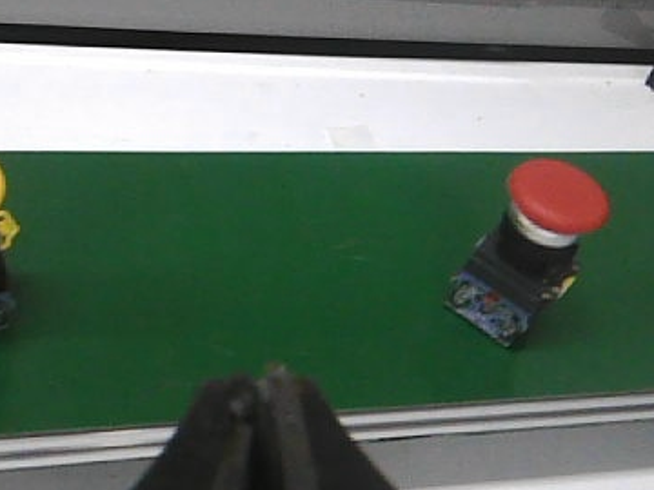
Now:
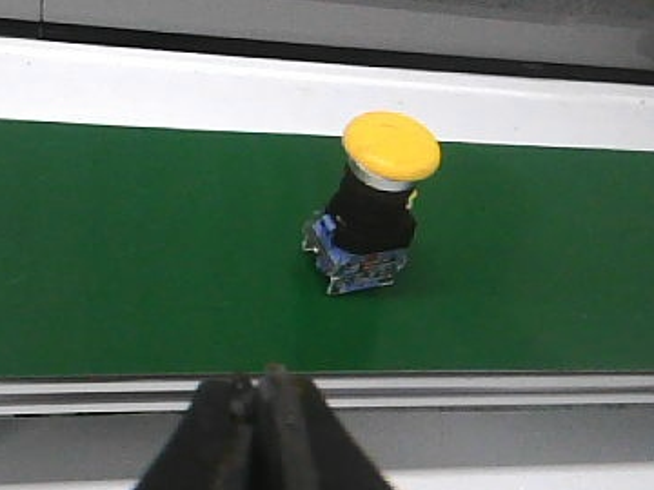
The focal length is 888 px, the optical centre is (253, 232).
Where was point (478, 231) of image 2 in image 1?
[440, 246]
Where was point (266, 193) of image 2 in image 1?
[221, 216]
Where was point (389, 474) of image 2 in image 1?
out of view
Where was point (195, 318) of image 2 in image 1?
[149, 361]
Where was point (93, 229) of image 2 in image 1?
[40, 267]
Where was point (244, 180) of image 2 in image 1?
[198, 203]
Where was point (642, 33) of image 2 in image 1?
[605, 12]
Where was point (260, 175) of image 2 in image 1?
[215, 196]
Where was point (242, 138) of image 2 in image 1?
[195, 156]
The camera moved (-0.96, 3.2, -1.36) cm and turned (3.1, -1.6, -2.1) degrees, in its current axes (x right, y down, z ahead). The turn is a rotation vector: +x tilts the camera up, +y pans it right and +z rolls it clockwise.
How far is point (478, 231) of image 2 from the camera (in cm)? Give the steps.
Same point in image 1: (440, 246)
Lens distortion: small
Without the rotation = (440, 246) rotated by (-3.1, 1.6, 2.1) degrees = (465, 302)
Shift in y = 302 - 231 = 71 px
Pixels from centre = 302 - 232 = 70 px
Depth = (focal length * move down - pixels from centre * move ahead) / shift = (888 * 3.2 - 70 * (-1.36)) / 71 = (2841.6 - (-95.2)) / 71 = 2936.8 / 71 = 41.4 cm
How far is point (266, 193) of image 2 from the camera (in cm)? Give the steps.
Same point in image 1: (221, 216)
Lens distortion: small
Without the rotation = (221, 216) rotated by (-3.1, 1.6, 2.1) degrees = (246, 263)
Shift in y = 263 - 193 = 70 px
Pixels from centre = 263 - 232 = 31 px
Depth = (focal length * move down - pixels from centre * move ahead) / shift = (888 * 3.2 - 31 * (-1.36)) / 70 = (2841.6 - (-42.16)) / 70 = 2883.76 / 70 = 41.2 cm
